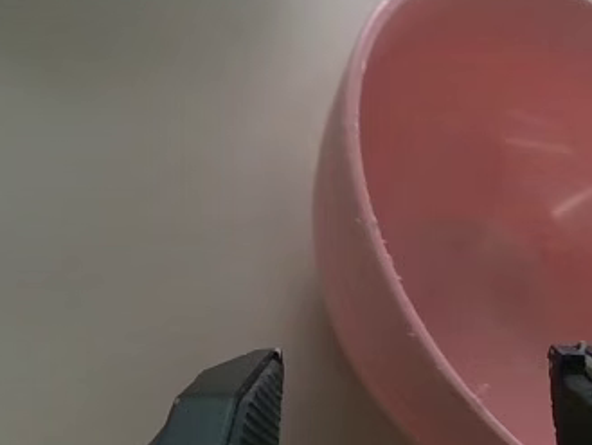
| pink bowl (x, y) | (578, 206) |
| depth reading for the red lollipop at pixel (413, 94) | Not in frame. |
| estimated depth of point (269, 137) | 19.9 centimeters. |
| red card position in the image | No red card visible. |
